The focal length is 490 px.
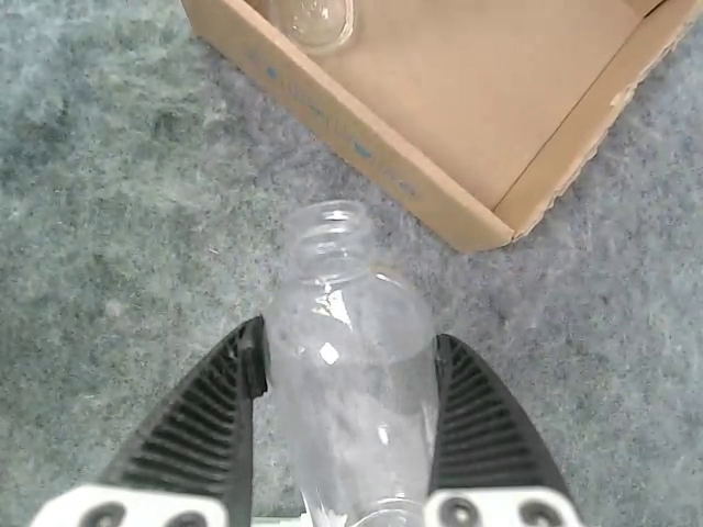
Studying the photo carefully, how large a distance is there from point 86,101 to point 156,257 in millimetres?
74

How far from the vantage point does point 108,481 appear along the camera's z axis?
0.261 feet

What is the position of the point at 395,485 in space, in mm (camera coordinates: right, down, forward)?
(9, 61, 138)

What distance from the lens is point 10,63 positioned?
212 millimetres

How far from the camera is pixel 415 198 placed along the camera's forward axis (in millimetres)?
199

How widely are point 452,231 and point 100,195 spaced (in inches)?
5.84

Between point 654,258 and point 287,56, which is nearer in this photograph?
point 287,56

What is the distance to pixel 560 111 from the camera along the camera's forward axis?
0.238 m

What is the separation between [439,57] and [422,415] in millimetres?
171

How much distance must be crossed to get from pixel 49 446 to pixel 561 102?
27.0 cm

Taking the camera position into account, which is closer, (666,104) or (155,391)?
(155,391)

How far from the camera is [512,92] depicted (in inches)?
9.30

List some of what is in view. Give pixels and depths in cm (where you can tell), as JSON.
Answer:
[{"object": "clear bottle", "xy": [348, 373]}, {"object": "cardboard box", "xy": [363, 155], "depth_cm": 20.0}]

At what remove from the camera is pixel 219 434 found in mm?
95

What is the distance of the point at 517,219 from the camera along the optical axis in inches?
7.42

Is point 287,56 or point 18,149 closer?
point 287,56

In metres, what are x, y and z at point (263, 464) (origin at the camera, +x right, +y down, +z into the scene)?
(-0.041, 0.083, 0.205)

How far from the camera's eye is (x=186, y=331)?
0.208 meters
